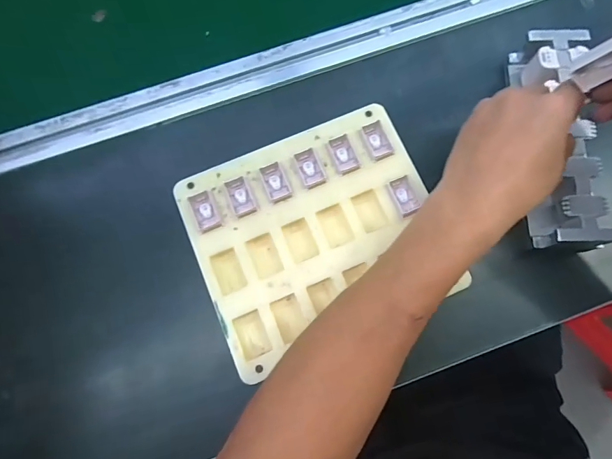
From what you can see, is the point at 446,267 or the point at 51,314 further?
the point at 51,314

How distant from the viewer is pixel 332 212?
0.334 m

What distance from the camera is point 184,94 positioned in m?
0.389

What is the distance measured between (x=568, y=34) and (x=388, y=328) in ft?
1.011

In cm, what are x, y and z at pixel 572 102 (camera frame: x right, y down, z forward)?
(17.4, -8.3, 24.8)

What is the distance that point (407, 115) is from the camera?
37.3 centimetres

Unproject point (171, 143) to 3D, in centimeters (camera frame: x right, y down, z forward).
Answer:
(-13.6, -8.7, 40.6)

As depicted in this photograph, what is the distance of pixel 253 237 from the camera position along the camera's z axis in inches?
13.13

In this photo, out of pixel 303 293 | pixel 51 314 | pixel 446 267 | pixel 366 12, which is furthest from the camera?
pixel 366 12

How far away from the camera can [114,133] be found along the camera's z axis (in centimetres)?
39.2

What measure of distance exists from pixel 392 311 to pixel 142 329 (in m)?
0.352

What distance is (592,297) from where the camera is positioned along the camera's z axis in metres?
0.332

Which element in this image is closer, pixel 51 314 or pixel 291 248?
pixel 291 248

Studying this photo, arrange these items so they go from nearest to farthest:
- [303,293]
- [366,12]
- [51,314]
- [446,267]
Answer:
[446,267]
[303,293]
[51,314]
[366,12]

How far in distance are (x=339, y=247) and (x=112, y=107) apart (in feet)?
0.865

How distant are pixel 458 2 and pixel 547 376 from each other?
16.58 inches

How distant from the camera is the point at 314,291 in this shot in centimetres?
32.0

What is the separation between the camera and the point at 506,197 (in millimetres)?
243

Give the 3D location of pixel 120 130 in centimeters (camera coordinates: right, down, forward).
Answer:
(-18.0, -9.7, 39.2)

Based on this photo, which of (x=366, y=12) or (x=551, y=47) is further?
(x=366, y=12)

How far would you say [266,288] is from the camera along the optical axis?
32.1cm

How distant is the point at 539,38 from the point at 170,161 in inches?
14.52

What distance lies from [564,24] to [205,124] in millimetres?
392
